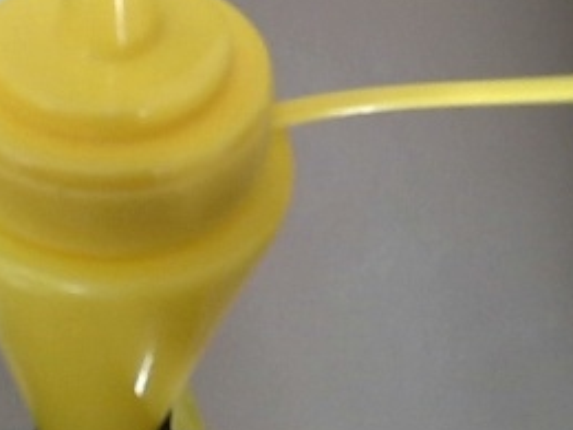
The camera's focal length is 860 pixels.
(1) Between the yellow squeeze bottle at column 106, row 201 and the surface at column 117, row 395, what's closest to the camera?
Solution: The yellow squeeze bottle at column 106, row 201 is closest.
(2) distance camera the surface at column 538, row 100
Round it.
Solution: 0.50 m, roughly.
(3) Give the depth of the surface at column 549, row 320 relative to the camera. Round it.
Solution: It's roughly 0.59 m from the lens.
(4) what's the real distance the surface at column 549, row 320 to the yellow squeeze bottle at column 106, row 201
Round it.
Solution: ~0.54 m
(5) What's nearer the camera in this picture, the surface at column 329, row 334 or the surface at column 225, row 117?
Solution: the surface at column 225, row 117
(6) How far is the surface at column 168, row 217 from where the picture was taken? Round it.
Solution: Roughly 0.09 m.
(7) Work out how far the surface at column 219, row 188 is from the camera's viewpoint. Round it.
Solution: That's 0.10 m.
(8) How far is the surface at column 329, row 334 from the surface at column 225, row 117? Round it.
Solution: The distance is about 0.47 m.
